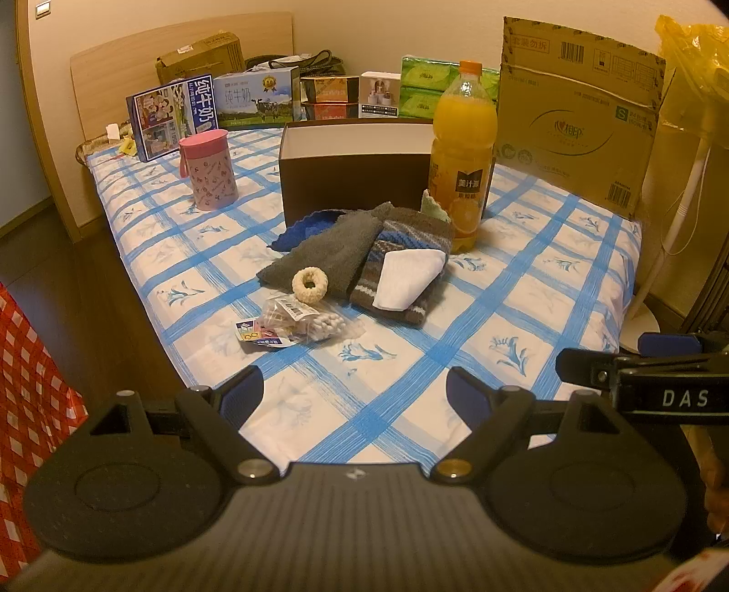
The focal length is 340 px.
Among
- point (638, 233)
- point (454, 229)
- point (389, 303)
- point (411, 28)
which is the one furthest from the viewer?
point (411, 28)

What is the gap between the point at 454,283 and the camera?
0.435 m

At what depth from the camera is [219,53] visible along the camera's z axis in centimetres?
129.0

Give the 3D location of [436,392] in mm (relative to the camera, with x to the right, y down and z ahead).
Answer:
(78, 101, 313)

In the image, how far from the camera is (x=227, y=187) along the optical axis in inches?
23.13

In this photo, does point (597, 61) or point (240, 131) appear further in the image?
point (240, 131)

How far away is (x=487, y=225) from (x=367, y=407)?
1.307ft

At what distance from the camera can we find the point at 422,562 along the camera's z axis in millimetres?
36

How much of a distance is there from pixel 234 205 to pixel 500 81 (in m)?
0.689

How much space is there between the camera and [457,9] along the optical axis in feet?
3.313

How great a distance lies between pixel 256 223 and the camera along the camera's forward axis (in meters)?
0.546

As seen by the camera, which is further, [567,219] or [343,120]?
[343,120]

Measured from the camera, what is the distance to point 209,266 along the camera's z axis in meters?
0.460

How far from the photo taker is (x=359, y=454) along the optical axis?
0.871ft

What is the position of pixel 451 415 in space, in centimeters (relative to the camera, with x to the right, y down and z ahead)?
(8.9, 11.8, 29.3)

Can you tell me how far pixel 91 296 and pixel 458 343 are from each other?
1.524 m

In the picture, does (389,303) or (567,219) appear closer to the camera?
(389,303)

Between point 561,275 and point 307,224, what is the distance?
0.379 metres

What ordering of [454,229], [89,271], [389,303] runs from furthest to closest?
1. [89,271]
2. [454,229]
3. [389,303]

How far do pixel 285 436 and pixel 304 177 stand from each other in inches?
13.99

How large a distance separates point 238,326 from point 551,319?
379 mm

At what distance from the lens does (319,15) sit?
149.1 centimetres

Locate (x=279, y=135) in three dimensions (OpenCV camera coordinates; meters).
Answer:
(-0.232, -0.467, 0.947)
